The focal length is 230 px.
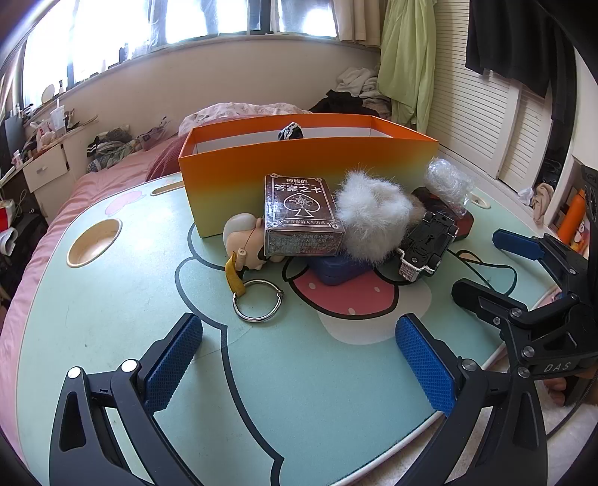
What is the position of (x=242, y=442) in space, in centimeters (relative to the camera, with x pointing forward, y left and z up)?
(7.0, 2.4, -8.1)

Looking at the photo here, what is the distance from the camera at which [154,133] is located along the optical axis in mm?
971

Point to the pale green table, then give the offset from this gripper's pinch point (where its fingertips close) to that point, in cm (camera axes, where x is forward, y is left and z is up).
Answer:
(299, 393), offset (-4.1, -0.1, -3.0)

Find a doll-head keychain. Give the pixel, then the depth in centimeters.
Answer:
(243,236), 12.6 centimeters

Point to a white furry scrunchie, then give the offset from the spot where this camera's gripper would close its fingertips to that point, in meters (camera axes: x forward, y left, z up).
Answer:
(370, 221), offset (-0.022, -0.036, 0.049)

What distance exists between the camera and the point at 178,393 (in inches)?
3.29

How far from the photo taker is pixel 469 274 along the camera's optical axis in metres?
0.14

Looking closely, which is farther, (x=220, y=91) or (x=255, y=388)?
(x=220, y=91)

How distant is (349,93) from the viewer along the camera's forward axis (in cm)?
107.4

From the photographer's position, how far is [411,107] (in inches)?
34.81

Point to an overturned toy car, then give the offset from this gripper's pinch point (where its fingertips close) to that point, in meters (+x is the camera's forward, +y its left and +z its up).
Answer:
(426, 247), offset (0.002, -0.084, 0.037)

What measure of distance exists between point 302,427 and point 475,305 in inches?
4.73

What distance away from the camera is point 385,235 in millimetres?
113

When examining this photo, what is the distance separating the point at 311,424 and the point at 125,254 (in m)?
0.18

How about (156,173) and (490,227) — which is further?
(156,173)

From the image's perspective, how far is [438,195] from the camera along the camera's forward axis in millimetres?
162

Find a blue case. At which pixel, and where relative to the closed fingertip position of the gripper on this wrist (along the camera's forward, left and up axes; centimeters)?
(336, 271), offset (-0.2, -2.2, 2.3)

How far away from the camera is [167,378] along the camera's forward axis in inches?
2.67

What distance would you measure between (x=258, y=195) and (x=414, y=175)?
154 mm

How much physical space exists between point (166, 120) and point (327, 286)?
1.43 meters

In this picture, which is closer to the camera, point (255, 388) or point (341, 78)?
point (255, 388)

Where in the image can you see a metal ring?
(258, 301)

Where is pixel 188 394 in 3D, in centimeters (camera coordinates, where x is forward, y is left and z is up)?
(8.4, 5.2, -6.8)
